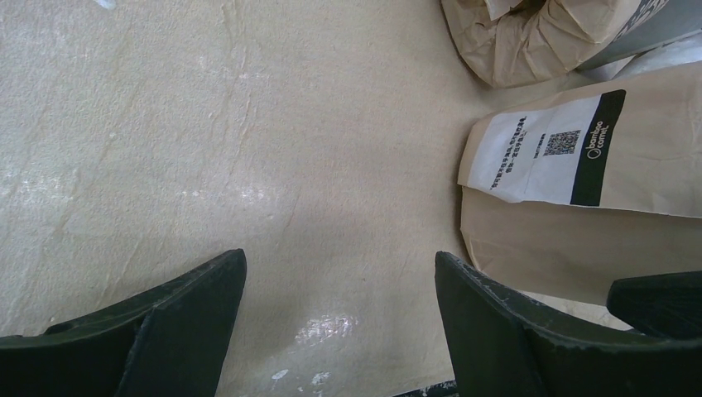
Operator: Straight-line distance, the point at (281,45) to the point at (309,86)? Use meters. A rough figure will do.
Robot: roughly 0.02 metres
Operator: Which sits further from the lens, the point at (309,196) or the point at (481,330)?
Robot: the point at (309,196)
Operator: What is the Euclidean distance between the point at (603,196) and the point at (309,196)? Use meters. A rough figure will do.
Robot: roughly 0.13 metres
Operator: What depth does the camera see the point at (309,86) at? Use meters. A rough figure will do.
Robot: roughly 0.18 metres
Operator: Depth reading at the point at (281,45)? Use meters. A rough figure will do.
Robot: roughly 0.17 metres
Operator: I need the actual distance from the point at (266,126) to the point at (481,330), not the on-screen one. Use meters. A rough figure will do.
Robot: roughly 0.12 metres
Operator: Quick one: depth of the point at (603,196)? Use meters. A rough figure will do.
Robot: roughly 0.15 metres
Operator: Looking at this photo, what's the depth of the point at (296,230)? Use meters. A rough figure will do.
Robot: roughly 0.17 metres
